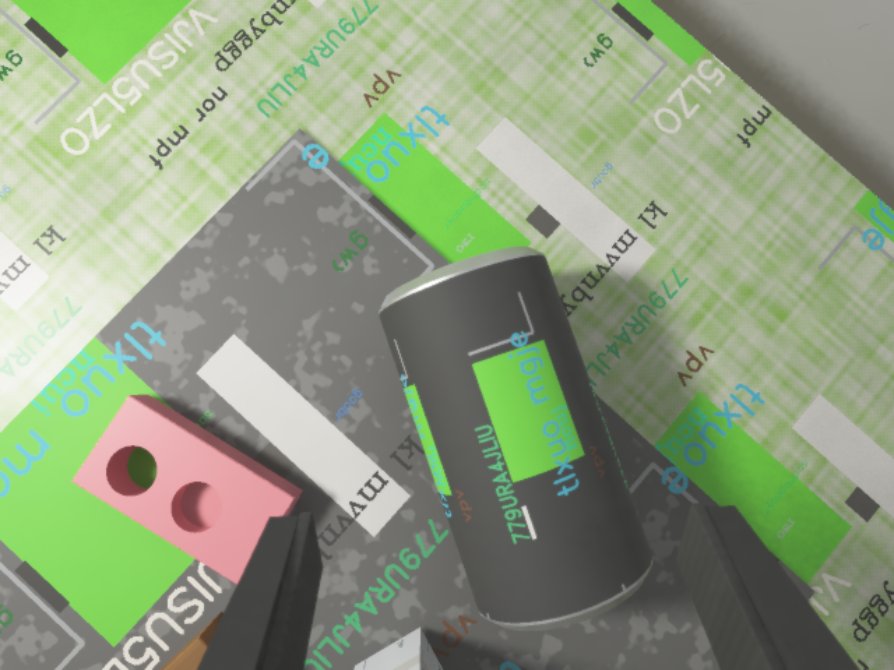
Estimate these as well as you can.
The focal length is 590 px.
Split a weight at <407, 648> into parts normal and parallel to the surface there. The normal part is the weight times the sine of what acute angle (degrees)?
0°
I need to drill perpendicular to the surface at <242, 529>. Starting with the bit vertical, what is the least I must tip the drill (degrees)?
0°
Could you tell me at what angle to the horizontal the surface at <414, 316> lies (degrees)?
40°
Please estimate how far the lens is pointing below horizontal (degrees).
85°
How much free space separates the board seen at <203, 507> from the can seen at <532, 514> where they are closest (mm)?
56 mm
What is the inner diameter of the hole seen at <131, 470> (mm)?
19 mm
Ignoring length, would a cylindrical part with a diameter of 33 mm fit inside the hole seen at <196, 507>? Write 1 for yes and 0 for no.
0
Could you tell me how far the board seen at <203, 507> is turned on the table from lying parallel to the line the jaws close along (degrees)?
33°
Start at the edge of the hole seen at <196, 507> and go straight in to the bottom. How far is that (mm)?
9 mm
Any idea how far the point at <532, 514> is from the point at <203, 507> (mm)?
136 mm
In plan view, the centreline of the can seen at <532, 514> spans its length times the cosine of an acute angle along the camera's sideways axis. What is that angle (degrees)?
71°
